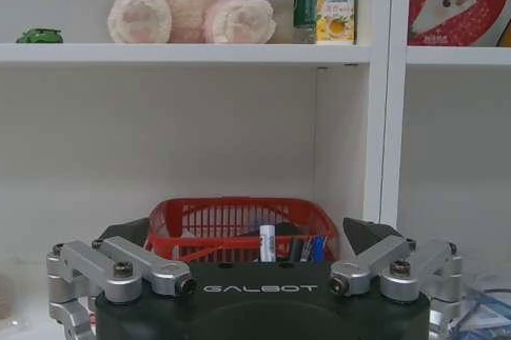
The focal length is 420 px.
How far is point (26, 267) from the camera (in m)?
0.686
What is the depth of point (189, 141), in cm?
68.3
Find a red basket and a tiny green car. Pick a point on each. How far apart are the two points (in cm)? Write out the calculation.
Red basket: pixel (183, 217), depth ~ 68.1 cm
Tiny green car: pixel (50, 35), depth ~ 49.2 cm
Gap in the image plane ~ 29.1 cm
Depth gap = 68.1 - 49.2 = 18.9 cm
Total distance = sqrt(gap in the image plane**2 + depth gap**2) = sqrt(29.1**2 + 18.9**2) = 34.7 cm
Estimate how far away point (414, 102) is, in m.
0.682
